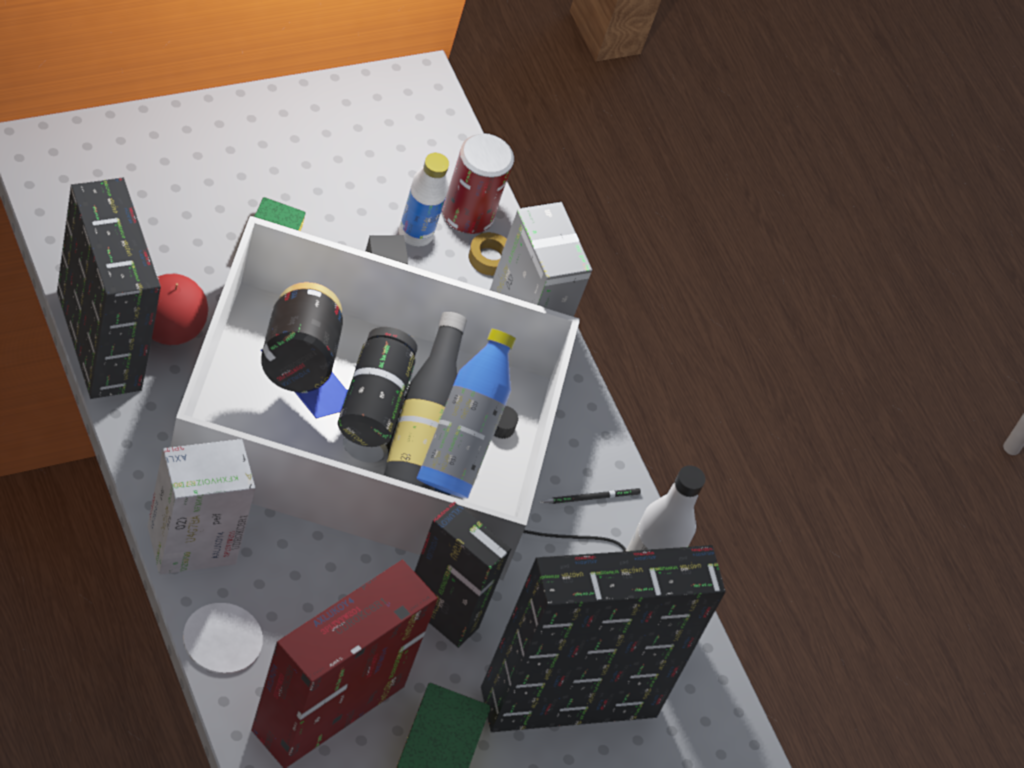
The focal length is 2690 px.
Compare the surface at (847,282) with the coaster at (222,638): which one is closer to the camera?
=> the coaster at (222,638)
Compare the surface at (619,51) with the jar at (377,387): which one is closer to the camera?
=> the jar at (377,387)
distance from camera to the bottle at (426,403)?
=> about 3.05 metres
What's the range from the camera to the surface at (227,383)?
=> about 3.12 metres
